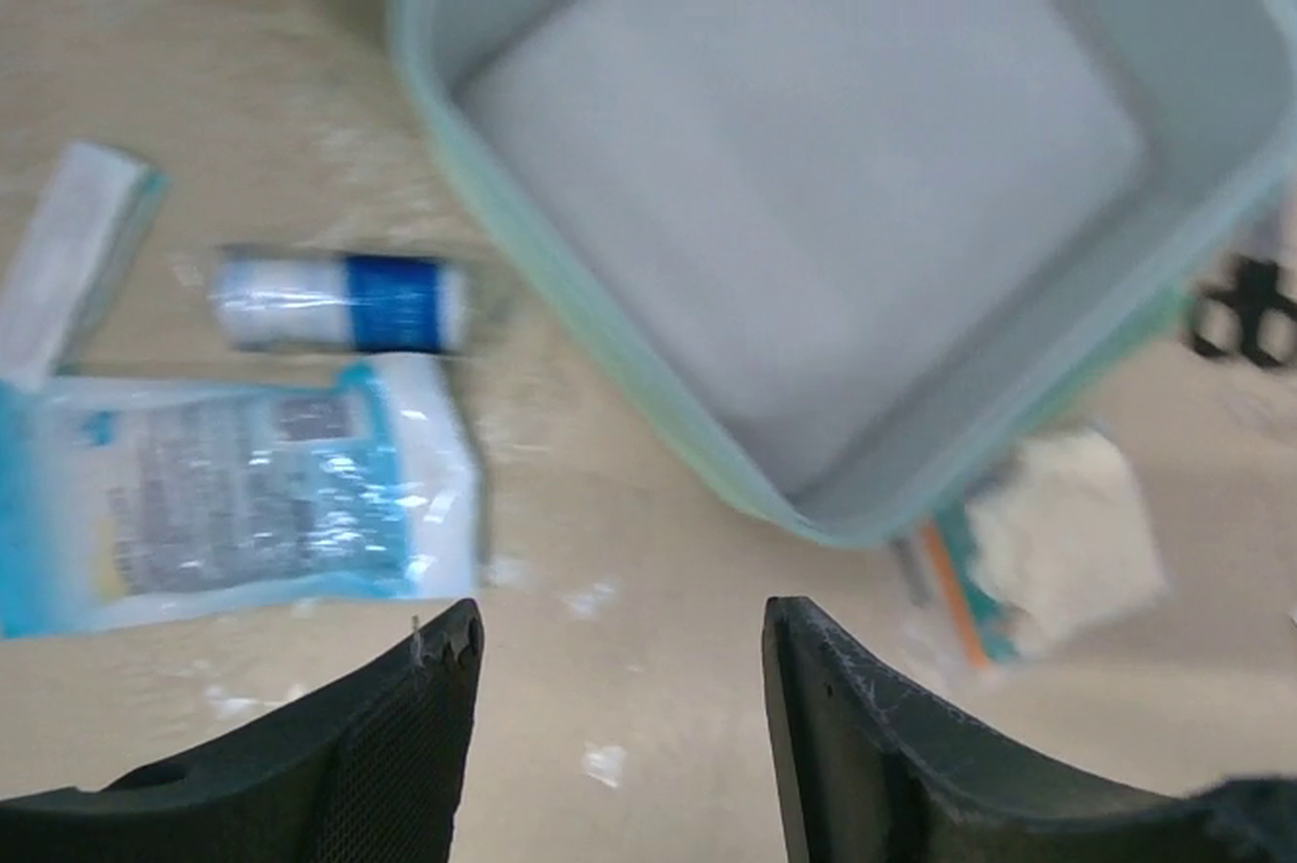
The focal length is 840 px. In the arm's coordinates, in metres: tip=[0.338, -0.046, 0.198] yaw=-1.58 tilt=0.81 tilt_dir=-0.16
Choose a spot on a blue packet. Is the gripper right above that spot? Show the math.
Blue packet: pixel (191, 500)
Going straight down, the gripper lands at: (585, 522)
Gap right in the image ~ -0.138 m
Gap up in the image ~ 0.011 m
Image right, in the arm's axes = (cos(yaw), sin(yaw)) = (cos(-1.58), sin(-1.58)) = (-0.009, -1.000)
Image up, in the arm's axes = (-sin(yaw), cos(yaw)) = (1.000, -0.009)
Move = gap right * image right + gap up * image up = -0.138 * (-0.009, -1.000) + 0.011 * (1.000, -0.009) = (0.012, 0.138) m
New position = tip + move = (0.338, -0.046) + (0.012, 0.138) = (0.350, 0.092) m
Distance to move = sqrt(0.012**2 + 0.138**2) = 0.139 m
Lined up (within 0.02 m)? 0.139 >= 0.02, so no
